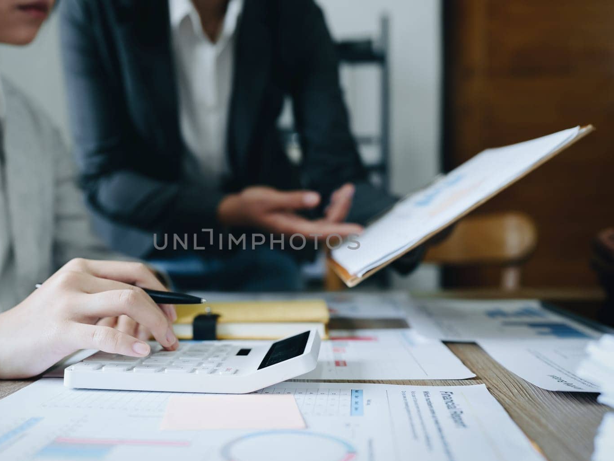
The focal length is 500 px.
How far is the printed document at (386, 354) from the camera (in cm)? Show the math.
Endpoints: (299, 378), (474, 377)
Real size ≈ 16.2 cm
Size in pixels = √((474 - 299)² + (378 - 377)²) = 175 px
Depth = focal length · real size / size in pixels = 500 · 16.2 / 175 = 46.3 cm
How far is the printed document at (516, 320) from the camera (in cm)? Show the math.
Endpoints: (411, 327), (601, 332)
Real size ≈ 23.3 cm
Size in pixels = √((601 - 411)² + (332 - 327)²) = 190 px
Depth = focal length · real size / size in pixels = 500 · 23.3 / 190 = 61.3 cm
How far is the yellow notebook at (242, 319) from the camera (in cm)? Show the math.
Endpoints: (175, 322), (329, 319)
Real size ≈ 16.4 cm
Size in pixels = √((329 - 175)² + (322 - 319)²) = 154 px
Depth = focal length · real size / size in pixels = 500 · 16.4 / 154 = 53.2 cm
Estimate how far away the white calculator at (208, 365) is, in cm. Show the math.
Endpoints: (63, 382), (317, 357)
Real size ≈ 19.3 cm
Size in pixels = √((317 - 63)² + (382 - 357)²) = 255 px
Depth = focal length · real size / size in pixels = 500 · 19.3 / 255 = 37.8 cm
